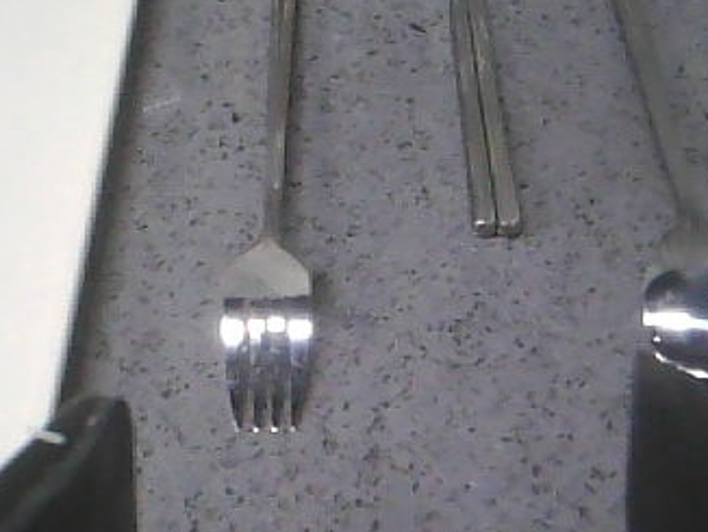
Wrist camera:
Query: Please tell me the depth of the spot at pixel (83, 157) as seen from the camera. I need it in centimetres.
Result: 32.7 cm
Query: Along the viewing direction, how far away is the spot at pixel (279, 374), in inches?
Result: 11.4 in
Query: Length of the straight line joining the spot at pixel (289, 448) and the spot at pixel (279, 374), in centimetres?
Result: 2.1 cm
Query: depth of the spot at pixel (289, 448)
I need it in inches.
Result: 11.0 in
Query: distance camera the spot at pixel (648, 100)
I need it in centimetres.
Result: 33.6 cm
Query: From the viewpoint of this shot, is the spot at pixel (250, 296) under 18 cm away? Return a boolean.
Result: false
